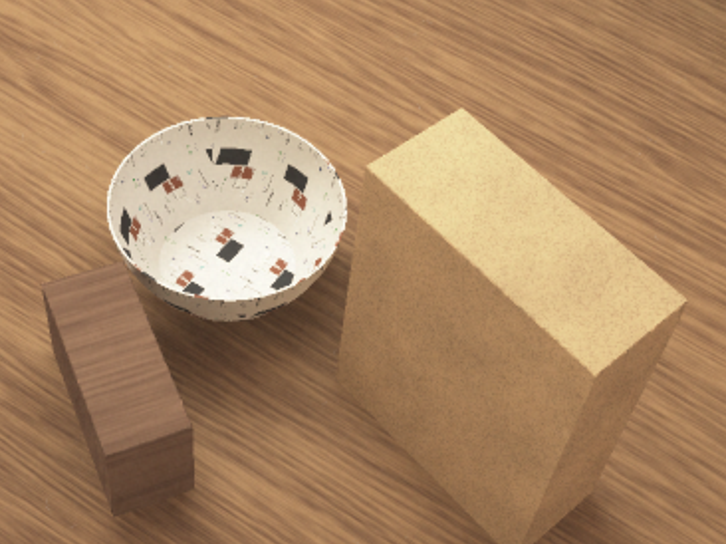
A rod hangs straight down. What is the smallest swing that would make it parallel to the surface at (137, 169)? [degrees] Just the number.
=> 15
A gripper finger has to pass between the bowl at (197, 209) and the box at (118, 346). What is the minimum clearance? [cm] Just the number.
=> 0.5
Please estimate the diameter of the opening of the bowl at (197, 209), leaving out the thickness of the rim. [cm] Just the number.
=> 17.2
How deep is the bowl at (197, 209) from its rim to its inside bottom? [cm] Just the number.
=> 7.4
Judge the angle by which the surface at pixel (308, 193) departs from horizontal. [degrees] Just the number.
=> 65
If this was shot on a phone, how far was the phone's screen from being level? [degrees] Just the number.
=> 37
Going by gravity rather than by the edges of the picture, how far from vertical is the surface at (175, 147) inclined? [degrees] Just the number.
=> 16
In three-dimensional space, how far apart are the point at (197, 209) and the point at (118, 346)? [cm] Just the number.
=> 20.1
